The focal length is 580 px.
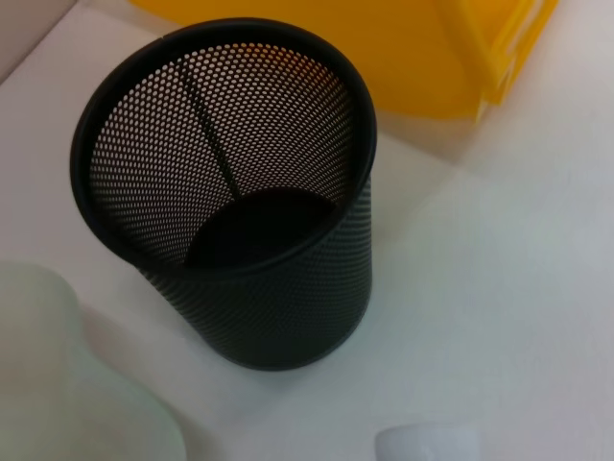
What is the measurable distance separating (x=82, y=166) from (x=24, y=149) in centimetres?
15.5

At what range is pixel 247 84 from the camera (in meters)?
0.197

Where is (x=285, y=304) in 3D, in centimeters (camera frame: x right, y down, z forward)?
(-0.5, 2.1, 17.2)

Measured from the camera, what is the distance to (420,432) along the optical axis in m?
0.217

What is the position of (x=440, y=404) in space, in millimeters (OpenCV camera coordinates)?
(52, 64, 220)

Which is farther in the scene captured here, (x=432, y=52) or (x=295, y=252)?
(x=432, y=52)

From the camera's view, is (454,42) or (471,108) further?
(471,108)

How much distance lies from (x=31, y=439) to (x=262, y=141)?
0.144 meters

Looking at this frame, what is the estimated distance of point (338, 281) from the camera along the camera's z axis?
7.02 inches

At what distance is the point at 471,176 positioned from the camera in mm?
260

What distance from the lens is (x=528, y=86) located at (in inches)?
10.88

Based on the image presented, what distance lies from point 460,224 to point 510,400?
74mm

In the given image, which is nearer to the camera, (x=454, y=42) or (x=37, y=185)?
(x=454, y=42)

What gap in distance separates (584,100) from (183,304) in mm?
207

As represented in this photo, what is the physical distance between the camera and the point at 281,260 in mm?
145

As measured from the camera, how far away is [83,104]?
0.995 ft

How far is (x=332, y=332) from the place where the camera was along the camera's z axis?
0.213m

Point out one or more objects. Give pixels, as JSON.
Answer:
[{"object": "mesh pen holder", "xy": [236, 187]}]
